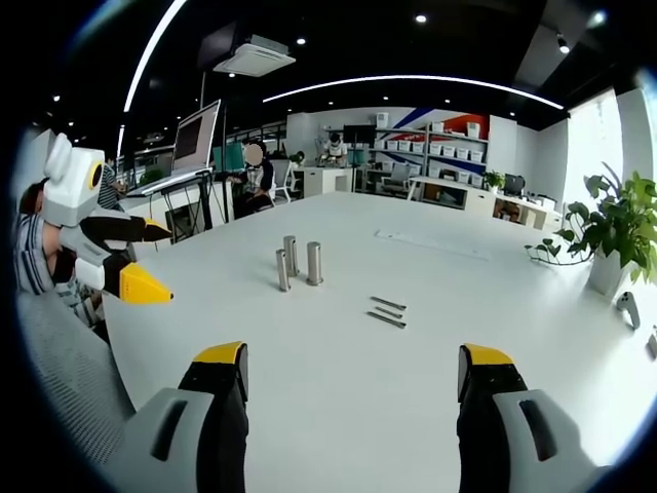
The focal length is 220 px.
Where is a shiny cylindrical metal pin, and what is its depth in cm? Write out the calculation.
Location: (315, 279)
Opposite edges: (315, 241), (315, 285)
Size in pixels = 285 − 241 = 44 px
Real size ≈ 6.8 cm
Depth = focal length × real size ÷ size in pixels = 220 × 6.8 ÷ 44 = 34.0 cm
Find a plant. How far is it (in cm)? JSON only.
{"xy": [494, 179], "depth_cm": 242.7}
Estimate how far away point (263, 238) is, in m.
0.505
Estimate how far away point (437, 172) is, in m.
4.407
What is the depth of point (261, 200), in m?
2.307
